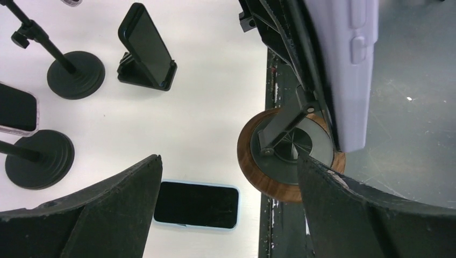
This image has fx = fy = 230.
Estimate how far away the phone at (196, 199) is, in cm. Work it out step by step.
Physical size ≈ 7.3 cm
Edges: (195, 226), (198, 183)
Size in the image = √((198 − 195)² + (226 − 183)²) = 43 px
Distance = focal length × physical size ÷ size in the image = 230 × 7.3 ÷ 43 = 39.0 cm
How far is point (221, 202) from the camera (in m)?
0.41
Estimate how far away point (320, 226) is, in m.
0.11
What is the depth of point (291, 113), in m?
0.16
